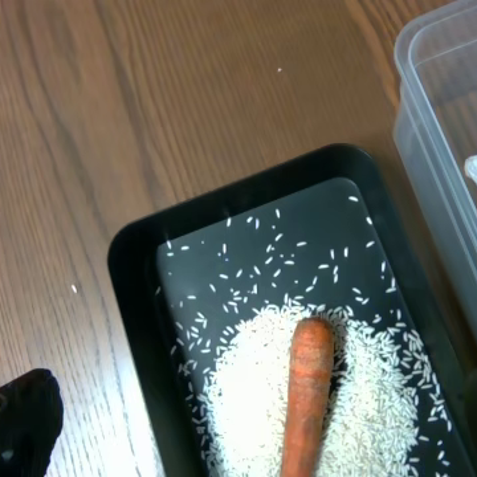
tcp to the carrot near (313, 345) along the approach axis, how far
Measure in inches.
Approximately 5.5 in
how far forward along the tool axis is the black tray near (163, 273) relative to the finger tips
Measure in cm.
Approximately 20.4 cm
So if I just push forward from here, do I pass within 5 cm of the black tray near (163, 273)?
Nope
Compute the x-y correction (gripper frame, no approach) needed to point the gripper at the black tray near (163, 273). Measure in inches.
Left: 2.8 in / down: 3.6 in
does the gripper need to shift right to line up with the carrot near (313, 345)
Yep
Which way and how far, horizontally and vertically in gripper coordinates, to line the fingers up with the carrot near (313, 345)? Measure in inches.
Right: 1.3 in / down: 4.1 in
